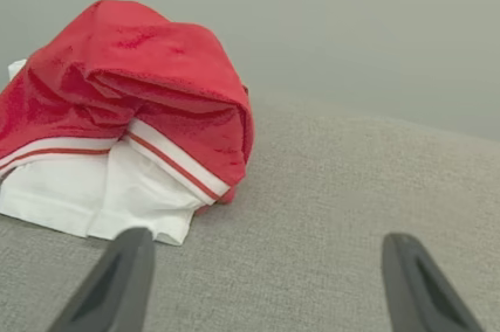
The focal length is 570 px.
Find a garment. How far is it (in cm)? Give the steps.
Position in the image: (112, 136)
Edge pixels: (26, 219), (221, 48)
Size in the image = sqrt((221 - 26)**2 + (219 - 48)**2) = 259 px
Real size ~ 15.8 cm
Distance from the camera = focal length * real size / size in the image = 570 * 15.8 / 259 = 34.8 cm
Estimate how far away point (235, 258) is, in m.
0.336
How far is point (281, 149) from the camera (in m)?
0.451
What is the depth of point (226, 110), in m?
0.334
